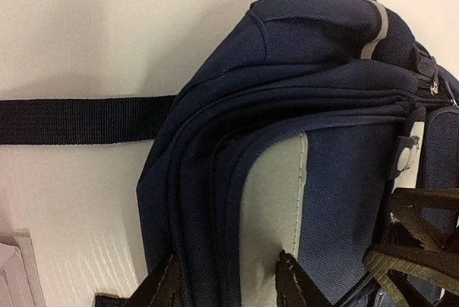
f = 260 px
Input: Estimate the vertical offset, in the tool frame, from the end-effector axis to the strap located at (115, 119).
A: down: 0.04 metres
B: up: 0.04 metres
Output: B: up: 0.04 metres
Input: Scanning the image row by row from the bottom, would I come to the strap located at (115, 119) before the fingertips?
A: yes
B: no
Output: B: no
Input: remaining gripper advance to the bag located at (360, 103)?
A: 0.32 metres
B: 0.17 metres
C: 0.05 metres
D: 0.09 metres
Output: C: 0.05 metres
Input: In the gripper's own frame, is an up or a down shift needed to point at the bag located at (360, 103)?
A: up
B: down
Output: A: up
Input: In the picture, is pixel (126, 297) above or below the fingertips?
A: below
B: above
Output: A: below
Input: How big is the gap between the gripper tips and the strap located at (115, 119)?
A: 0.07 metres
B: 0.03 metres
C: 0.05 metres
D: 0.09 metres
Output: D: 0.09 metres
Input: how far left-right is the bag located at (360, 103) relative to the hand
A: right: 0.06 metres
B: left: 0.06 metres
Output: A: right: 0.06 metres
